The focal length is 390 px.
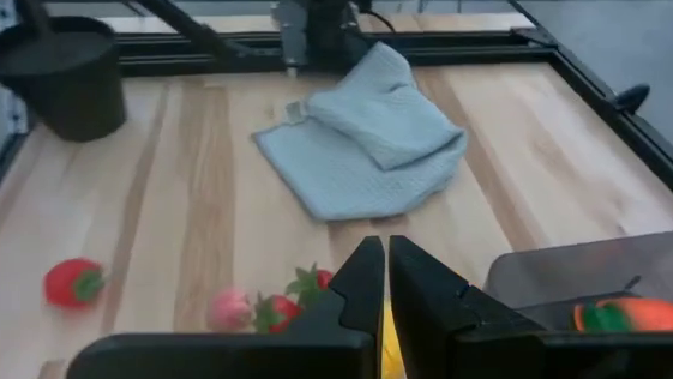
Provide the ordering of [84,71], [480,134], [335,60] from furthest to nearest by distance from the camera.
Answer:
1. [335,60]
2. [480,134]
3. [84,71]

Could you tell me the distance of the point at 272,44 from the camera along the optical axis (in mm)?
583

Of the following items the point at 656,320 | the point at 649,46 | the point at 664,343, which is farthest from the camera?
the point at 649,46

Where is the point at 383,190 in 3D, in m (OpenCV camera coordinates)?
(0.048, 0.001, 0.399)

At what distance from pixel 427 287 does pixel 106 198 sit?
0.404m

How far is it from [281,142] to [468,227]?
8.92 inches

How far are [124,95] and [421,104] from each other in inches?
14.02

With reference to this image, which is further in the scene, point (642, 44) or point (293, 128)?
point (642, 44)

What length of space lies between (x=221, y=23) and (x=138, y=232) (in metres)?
0.415

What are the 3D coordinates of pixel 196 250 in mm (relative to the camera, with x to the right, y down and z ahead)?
(-127, 55, 359)

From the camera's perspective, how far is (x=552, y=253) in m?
0.280

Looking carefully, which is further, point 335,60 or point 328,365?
point 335,60

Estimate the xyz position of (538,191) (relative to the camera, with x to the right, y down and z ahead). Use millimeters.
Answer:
(225, 2, 427)

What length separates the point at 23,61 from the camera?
15.33 inches

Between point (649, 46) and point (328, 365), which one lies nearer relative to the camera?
point (328, 365)

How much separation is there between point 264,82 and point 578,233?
0.426m

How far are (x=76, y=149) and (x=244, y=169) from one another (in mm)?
189

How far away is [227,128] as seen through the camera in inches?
18.59

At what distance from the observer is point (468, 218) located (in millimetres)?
397

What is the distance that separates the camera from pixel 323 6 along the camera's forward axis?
20.42 inches

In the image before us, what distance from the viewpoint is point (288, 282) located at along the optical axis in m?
0.341

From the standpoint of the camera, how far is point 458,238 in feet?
1.247

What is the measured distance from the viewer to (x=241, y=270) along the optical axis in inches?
13.67
